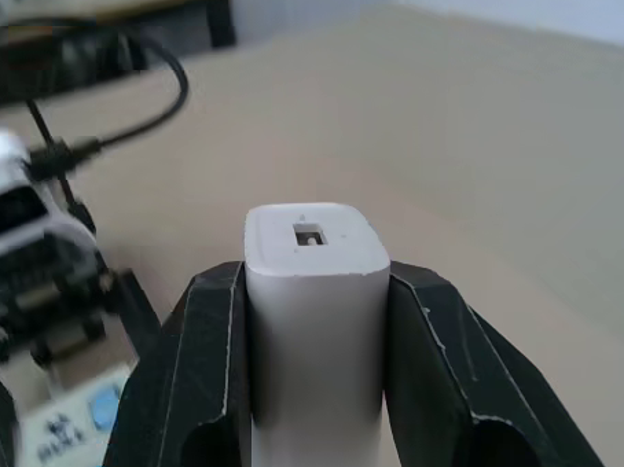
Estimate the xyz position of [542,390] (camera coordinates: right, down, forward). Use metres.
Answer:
(0.027, 0.018, 0.066)

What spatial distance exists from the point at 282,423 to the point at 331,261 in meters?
0.029

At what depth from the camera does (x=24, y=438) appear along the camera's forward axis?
0.215m

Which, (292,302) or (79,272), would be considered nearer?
(292,302)

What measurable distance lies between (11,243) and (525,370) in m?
0.249

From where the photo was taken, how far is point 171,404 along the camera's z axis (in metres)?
0.060

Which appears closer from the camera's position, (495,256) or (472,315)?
(472,315)

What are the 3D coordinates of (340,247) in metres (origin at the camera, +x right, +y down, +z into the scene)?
(0.004, 0.002, 0.087)

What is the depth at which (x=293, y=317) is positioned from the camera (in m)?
0.081

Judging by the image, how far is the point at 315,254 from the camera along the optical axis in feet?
0.277

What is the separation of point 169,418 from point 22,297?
219 millimetres

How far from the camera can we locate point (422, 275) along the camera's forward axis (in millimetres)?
85

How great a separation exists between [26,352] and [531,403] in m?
0.260

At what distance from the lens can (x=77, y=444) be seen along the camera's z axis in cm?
21.0

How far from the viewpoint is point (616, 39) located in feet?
2.155

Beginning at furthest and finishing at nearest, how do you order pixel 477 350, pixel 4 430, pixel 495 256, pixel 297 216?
pixel 495 256 > pixel 4 430 > pixel 297 216 > pixel 477 350

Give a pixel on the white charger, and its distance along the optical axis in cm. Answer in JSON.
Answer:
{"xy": [314, 308], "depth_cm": 8.0}

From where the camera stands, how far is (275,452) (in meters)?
0.092
